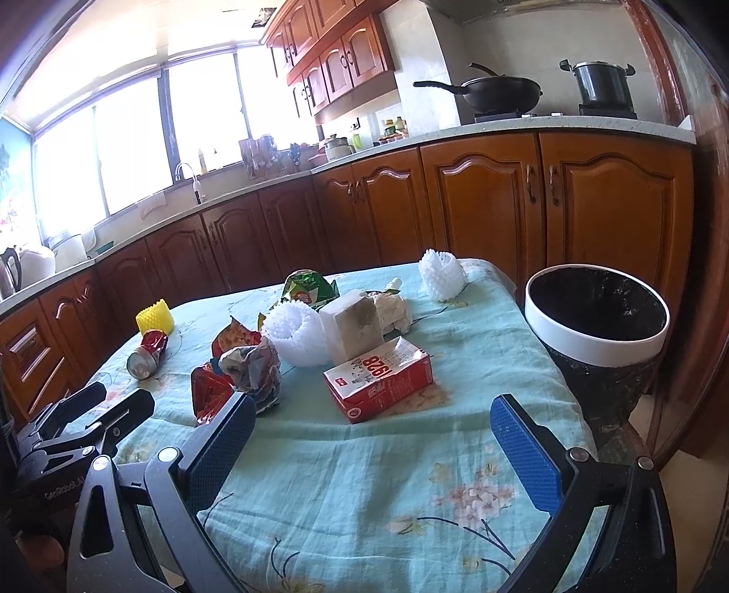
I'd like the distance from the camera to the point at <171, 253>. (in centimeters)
127.5cm
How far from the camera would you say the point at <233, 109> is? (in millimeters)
1783mm
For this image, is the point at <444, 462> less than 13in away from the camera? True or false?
true
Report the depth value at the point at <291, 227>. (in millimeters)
1651mm
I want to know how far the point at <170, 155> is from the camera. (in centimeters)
157.6cm
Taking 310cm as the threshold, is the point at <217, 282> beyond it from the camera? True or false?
false
